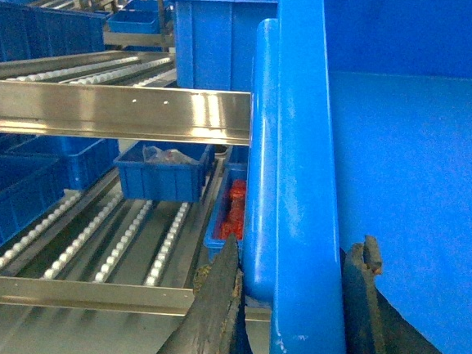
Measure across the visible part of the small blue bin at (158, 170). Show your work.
Actual size: about 36.3 cm
Edges: (119, 168), (206, 173)
Size in the image = sqrt((206 - 119)^2 + (173 - 168)^2) = 87 px
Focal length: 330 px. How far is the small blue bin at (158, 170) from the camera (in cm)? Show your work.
Distance = focal length * actual size / size in the image = 330 * 36.3 / 87 = 137.7 cm
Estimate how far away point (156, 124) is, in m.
0.630
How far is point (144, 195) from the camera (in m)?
1.434
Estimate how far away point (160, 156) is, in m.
1.618
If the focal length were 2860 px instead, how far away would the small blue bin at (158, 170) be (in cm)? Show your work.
Distance = focal length * actual size / size in the image = 2860 * 36.3 / 87 = 1193.3 cm
